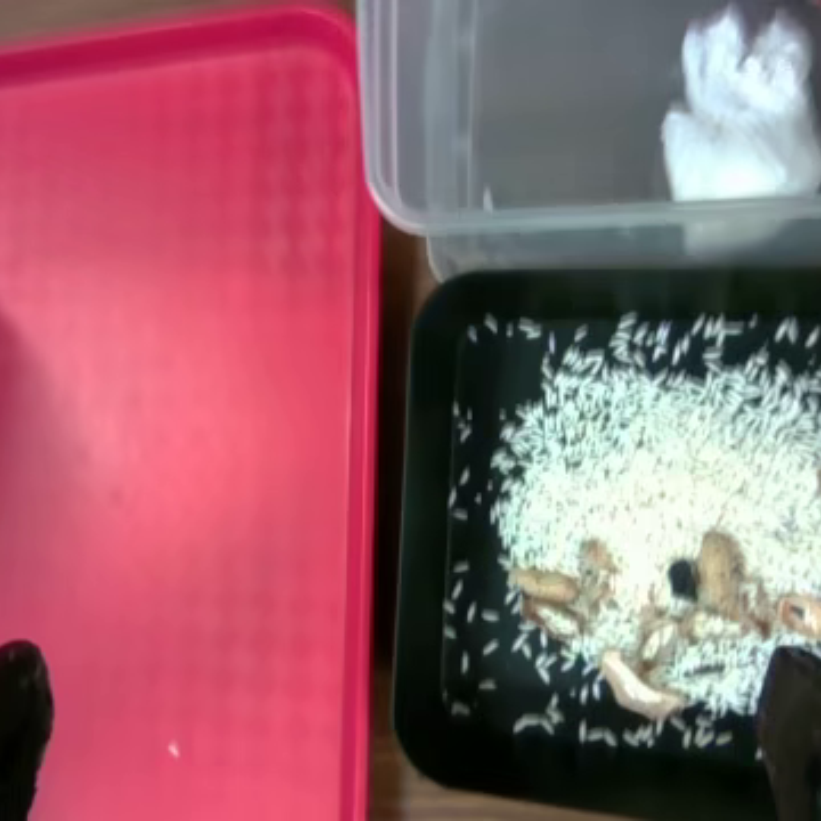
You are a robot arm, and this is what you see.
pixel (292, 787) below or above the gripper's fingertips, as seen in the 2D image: below
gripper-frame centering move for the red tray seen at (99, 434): left by 5.7 inches, down by 3.3 inches
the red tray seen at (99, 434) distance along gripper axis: 9.5 inches
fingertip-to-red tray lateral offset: left by 5.7 inches
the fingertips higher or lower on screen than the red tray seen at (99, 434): lower
